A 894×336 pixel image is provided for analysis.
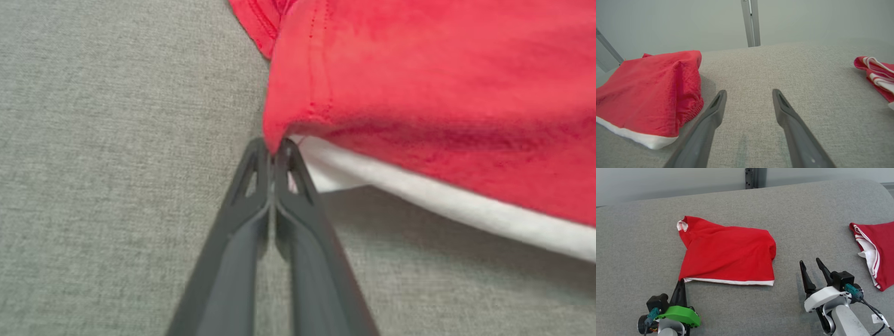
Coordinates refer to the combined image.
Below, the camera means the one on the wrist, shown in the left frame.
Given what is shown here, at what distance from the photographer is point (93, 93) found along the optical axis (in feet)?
0.49

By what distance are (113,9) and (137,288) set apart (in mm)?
157

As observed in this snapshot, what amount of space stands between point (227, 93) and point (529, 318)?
5.80 inches

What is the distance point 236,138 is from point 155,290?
6.7 centimetres

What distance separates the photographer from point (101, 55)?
0.16 metres

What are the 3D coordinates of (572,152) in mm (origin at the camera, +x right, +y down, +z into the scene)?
(103, -6, 147)

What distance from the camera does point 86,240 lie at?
11.6 centimetres

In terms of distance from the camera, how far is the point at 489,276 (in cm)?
14.8

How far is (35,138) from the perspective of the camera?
5.14 inches

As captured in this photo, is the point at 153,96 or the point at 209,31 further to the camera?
the point at 209,31

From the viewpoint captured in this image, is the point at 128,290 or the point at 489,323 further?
the point at 489,323

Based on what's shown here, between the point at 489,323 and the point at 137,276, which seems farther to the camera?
the point at 489,323

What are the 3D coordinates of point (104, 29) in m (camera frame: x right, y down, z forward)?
(-0.101, -0.072, 0.176)

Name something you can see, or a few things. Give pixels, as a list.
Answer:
- garment (490, 74)

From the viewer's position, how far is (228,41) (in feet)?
0.63

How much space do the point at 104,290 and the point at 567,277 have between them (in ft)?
0.56

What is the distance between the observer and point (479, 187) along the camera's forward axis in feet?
0.45

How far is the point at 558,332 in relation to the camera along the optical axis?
0.14 m
